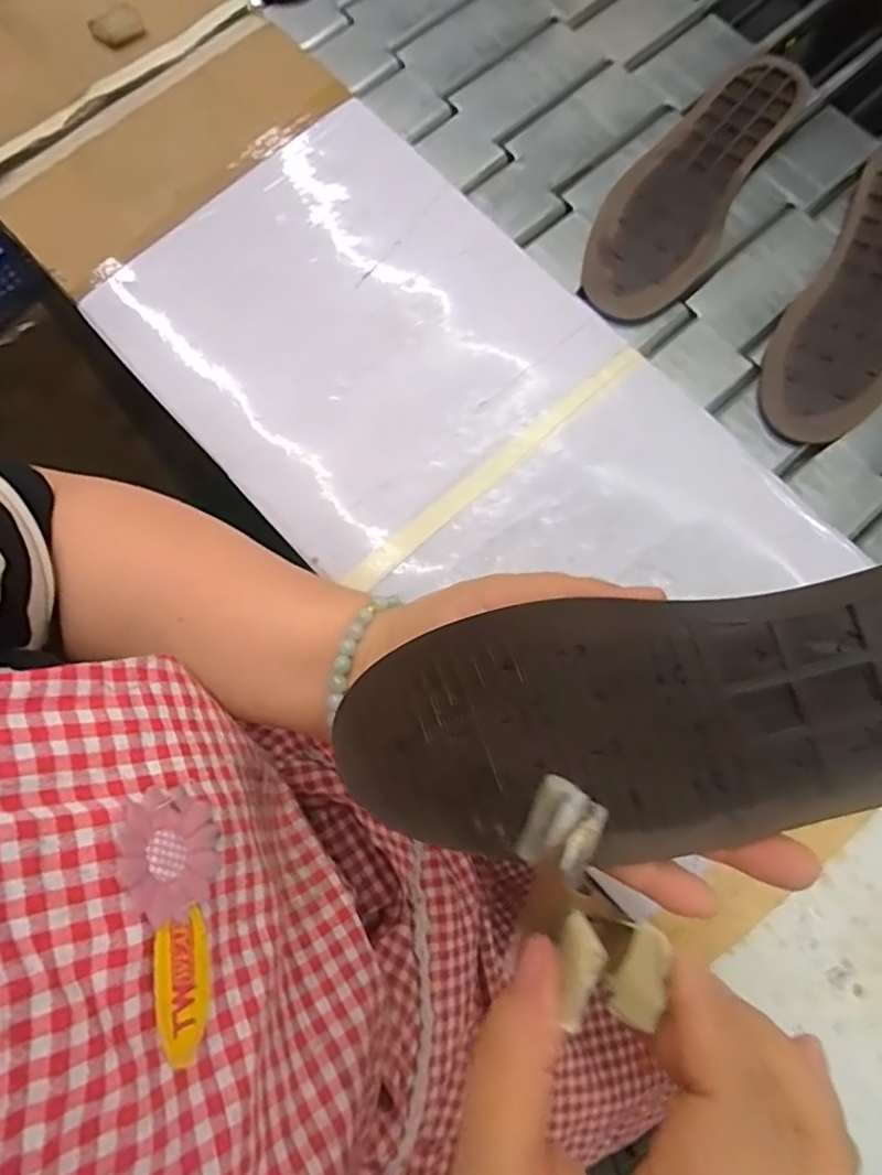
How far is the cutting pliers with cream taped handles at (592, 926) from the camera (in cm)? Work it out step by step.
Endpoints: (545, 776), (651, 1032)
Real size ≈ 8.5 cm
Size in pixels = √((651 − 545)² + (1032 − 776)²) = 277 px
Focal length ≈ 660 px
Depth = focal length × real size / size in pixels = 660 × 8.5 / 277 = 20.3 cm
